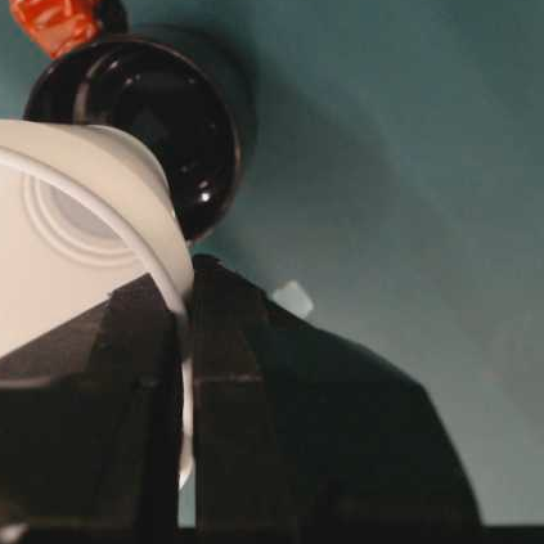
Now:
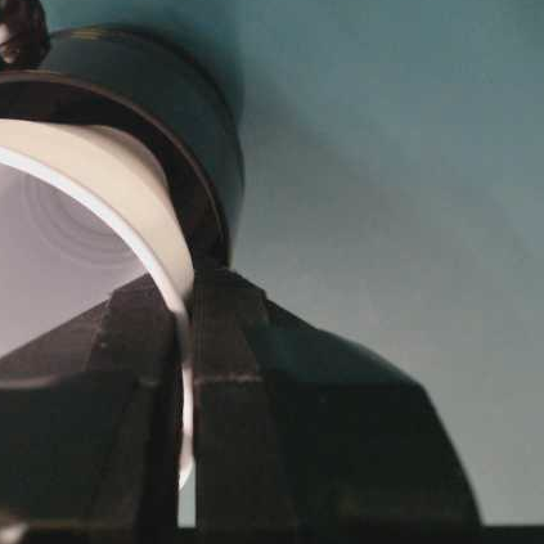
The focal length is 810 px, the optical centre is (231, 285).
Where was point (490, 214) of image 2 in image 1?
[437, 157]
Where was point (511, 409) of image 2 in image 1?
[464, 313]
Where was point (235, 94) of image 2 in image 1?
[254, 73]
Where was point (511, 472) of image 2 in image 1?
[468, 368]
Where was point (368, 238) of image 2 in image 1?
[350, 177]
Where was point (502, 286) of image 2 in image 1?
[450, 213]
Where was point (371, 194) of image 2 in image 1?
[350, 144]
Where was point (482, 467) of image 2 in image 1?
[446, 363]
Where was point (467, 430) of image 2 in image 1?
[432, 331]
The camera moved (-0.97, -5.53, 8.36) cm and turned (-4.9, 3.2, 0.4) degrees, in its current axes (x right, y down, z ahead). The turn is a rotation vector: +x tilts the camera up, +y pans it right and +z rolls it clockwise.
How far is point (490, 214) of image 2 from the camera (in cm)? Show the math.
In image 1: (437, 157)
Lens distortion: small
With the camera's turn undone = (437, 157) rotated by (4.9, -3.2, -0.4) degrees = (391, 86)
Shift in y = 86 - 214 = -128 px
Pixels from centre = 86 - 285 = -199 px
Depth = (focal length * move down - pixels from centre * move ahead) / shift = (810 * (-5.53) - (-199) * 8.36) / (-128) = (-4479.3 - (-1663.64)) / (-128) = -2815.66 / (-128) = 22.0 cm
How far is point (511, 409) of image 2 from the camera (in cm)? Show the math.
In image 1: (464, 313)
Lens distortion: small
With the camera's turn undone = (464, 313) rotated by (4.9, -3.2, -0.4) degrees = (416, 242)
Shift in y = 242 - 409 = -167 px
Pixels from centre = 242 - 285 = -43 px
Depth = (focal length * move down - pixels from centre * move ahead) / shift = (810 * (-5.53) - (-43) * 8.36) / (-167) = (-4479.3 - (-359.48)) / (-167) = -4119.82 / (-167) = 24.7 cm
